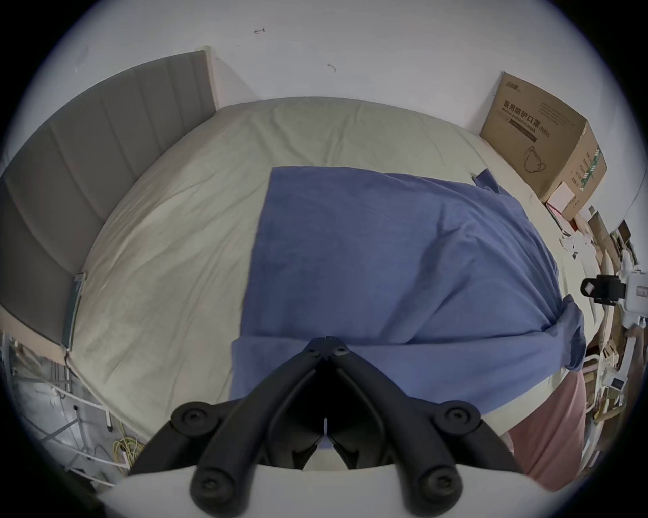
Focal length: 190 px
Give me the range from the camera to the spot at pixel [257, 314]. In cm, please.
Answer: Roughly 18.1 cm.
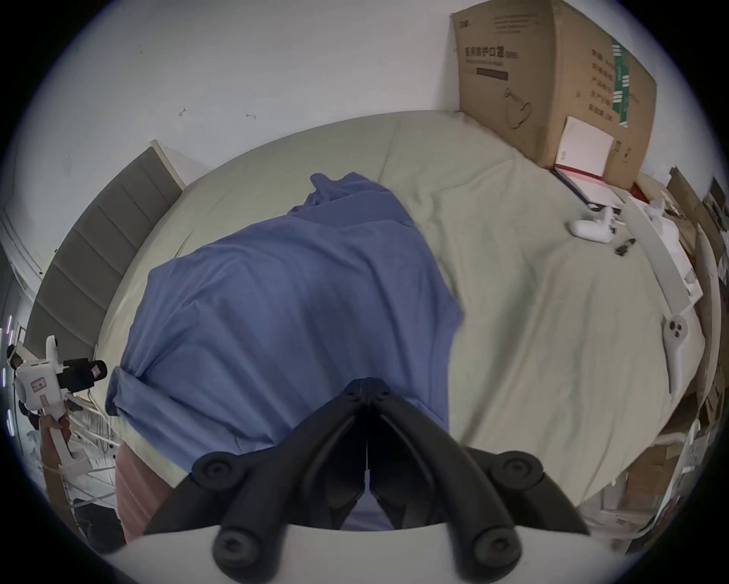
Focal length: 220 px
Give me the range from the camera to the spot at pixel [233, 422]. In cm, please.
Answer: Roughly 16.8 cm.
